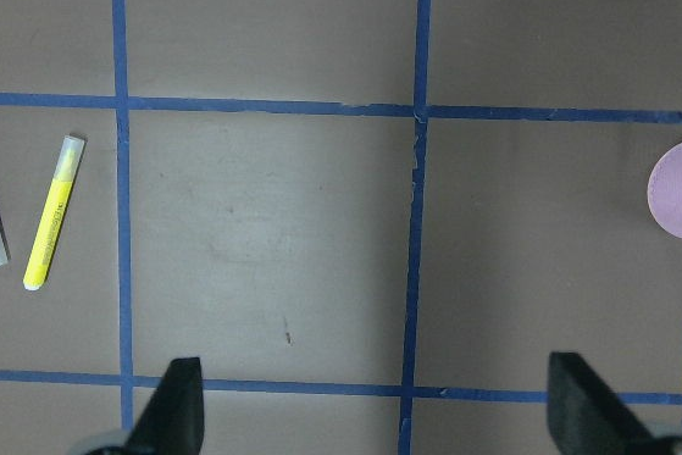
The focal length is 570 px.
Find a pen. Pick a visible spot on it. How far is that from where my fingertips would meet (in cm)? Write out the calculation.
Where the fingertips would meet: pixel (371, 367), depth ~ 16.0 cm
Pen: pixel (71, 153), depth ~ 45.8 cm
Ahead = object depth - fingertip depth = 45.8 - 16.0 = 29.8 cm
Right of the fingertips ~ -22.0 cm
Down from the fingertips ~ -6.7 cm
Total distance = sqrt(ahead**2 + right**2 + down**2) = sqrt(29.8**2 + (-22.0)**2 + (-6.7)**2) = 37.6 cm
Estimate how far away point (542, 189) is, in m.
0.459
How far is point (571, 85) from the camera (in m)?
0.448
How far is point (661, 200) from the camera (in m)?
0.452
